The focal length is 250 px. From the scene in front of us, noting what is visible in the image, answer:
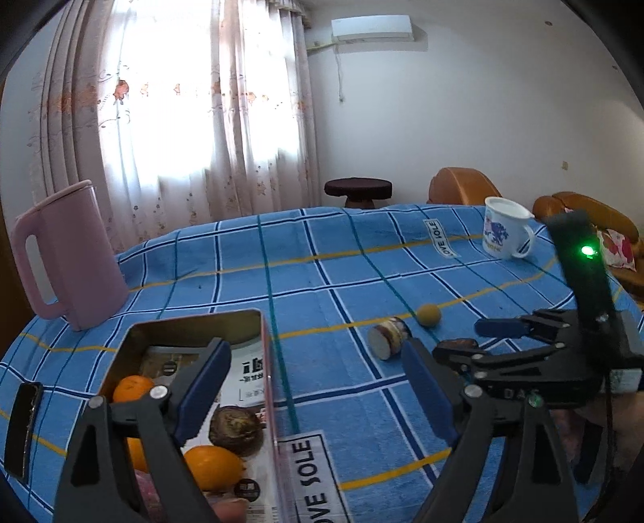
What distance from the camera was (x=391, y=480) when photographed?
11.3cm

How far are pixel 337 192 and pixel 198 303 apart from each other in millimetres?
1875

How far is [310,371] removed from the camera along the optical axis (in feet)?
0.679

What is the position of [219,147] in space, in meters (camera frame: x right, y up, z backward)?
(-0.523, 0.707, -1.154)

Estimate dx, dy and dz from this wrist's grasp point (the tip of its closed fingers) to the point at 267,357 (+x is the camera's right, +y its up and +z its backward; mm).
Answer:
(-34, -26, -41)

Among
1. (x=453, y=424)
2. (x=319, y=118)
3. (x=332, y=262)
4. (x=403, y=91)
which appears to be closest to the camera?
(x=453, y=424)

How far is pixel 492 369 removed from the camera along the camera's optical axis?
11.2 centimetres

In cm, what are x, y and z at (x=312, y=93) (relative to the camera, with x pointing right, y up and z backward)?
(-1.9, 190.1, -205.7)

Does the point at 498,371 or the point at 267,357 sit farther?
the point at 267,357

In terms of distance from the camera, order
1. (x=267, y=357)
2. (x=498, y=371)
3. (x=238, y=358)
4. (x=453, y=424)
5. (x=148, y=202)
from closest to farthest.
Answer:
(x=453, y=424), (x=498, y=371), (x=267, y=357), (x=238, y=358), (x=148, y=202)

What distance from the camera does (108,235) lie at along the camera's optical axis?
0.710 metres

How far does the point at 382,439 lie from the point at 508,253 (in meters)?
0.404

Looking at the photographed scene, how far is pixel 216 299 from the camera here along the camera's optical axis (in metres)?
0.315

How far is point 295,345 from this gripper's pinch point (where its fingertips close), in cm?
11.3

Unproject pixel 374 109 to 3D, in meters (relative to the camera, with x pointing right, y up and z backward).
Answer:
(0.591, 1.639, -1.985)

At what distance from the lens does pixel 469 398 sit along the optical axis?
6.5cm

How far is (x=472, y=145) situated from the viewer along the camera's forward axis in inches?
70.40

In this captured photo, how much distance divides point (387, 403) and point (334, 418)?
0.043 metres

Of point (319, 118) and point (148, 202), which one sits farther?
point (319, 118)

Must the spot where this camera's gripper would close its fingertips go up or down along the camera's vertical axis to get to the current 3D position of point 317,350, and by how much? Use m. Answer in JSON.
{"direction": "down", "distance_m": 0.038}

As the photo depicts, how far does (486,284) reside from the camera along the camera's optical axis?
29.5 centimetres

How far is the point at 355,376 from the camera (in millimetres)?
198

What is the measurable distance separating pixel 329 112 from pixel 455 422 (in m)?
2.694

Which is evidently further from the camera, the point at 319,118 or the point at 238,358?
the point at 319,118

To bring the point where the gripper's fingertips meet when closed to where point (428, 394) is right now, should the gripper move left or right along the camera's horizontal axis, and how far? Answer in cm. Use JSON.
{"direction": "right", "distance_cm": 4.4}

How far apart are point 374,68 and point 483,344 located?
2653 millimetres

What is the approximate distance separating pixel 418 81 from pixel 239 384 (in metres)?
2.681
